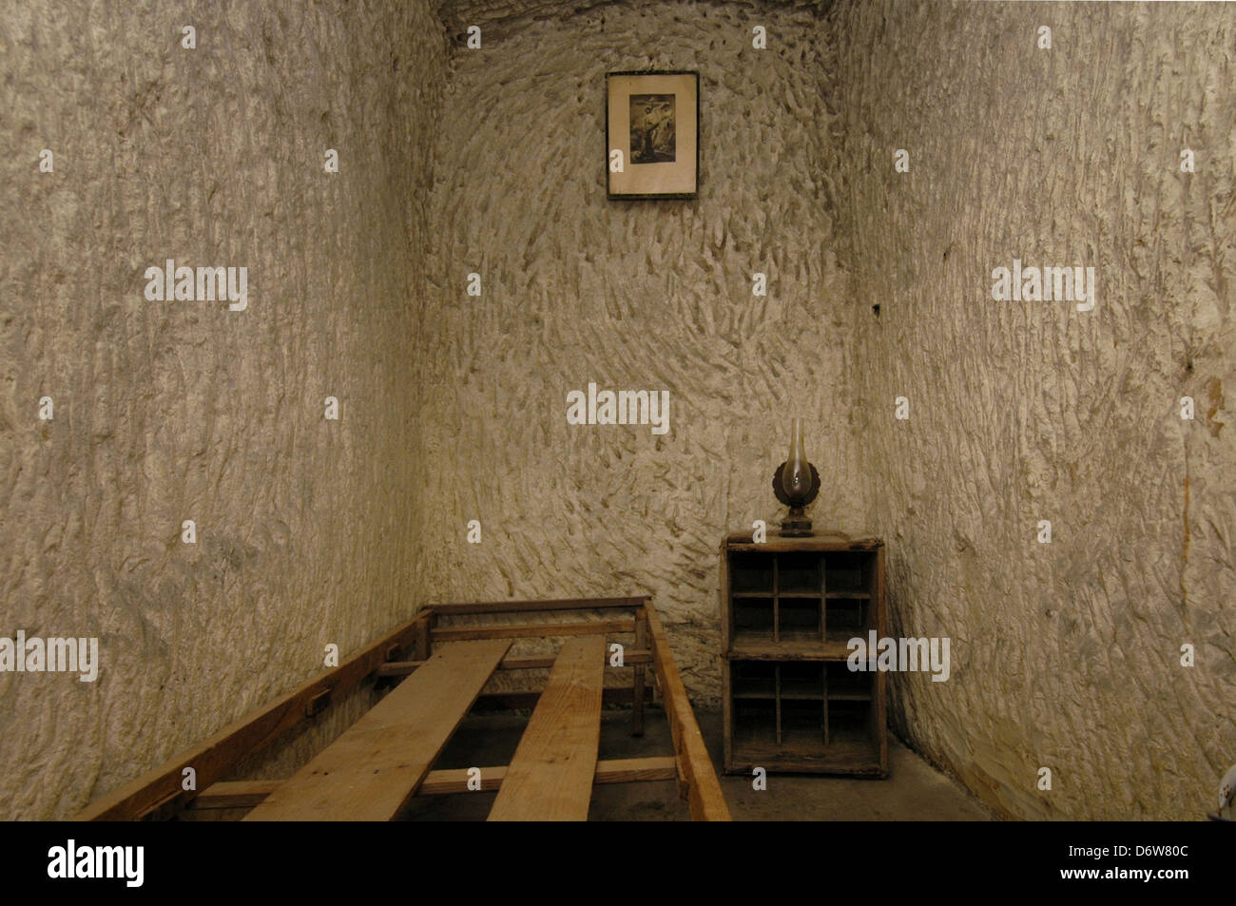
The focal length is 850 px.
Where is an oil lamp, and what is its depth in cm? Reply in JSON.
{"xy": [796, 485], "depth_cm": 227.5}
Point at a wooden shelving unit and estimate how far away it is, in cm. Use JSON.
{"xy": [802, 655], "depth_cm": 207.0}
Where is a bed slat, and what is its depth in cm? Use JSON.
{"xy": [388, 743], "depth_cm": 143.9}
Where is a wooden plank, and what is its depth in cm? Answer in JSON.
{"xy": [245, 734], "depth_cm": 138.1}
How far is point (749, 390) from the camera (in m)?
2.59
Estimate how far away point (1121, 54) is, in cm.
136.7
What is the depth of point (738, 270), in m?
2.61
